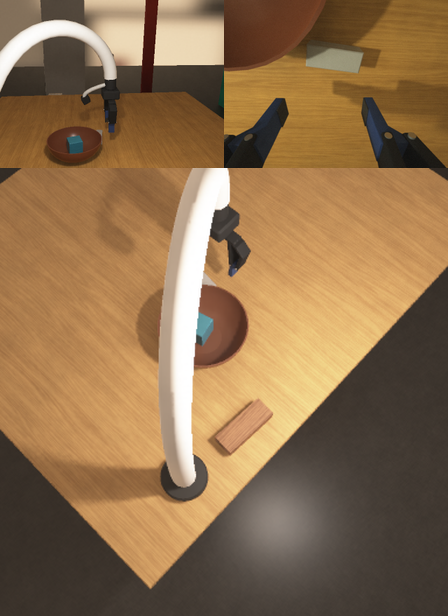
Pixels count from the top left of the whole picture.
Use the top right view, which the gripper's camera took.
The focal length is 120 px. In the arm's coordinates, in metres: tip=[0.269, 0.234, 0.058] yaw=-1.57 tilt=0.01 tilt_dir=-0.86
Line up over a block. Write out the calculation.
Block: pixel (333, 56)
Going straight down, the gripper lands at: (327, 78)
Error right in the picture ≈ 0.010 m
Error up in the picture ≈ 0.041 m
Picture right, in the arm's axes = (cos(yaw), sin(yaw)) = (cos(-1.57), sin(-1.57)) = (0.001, -1.000)
Picture up, in the arm's axes = (-sin(yaw), cos(yaw)) = (1.000, 0.001)
Move = error right × picture right + error up × picture up = 0.010 × (0.001, -1.000) + 0.041 × (1.000, 0.001) = (0.041, -0.010) m
Goal = tip + move = (0.269, 0.234) + (0.041, -0.010) = (0.310, 0.224) m
Distance to move = √(0.041² + (-0.010)²) = 0.042 m
Lined up before the move (within 0.02 m)? 0.042 ≥ 0.02, so no
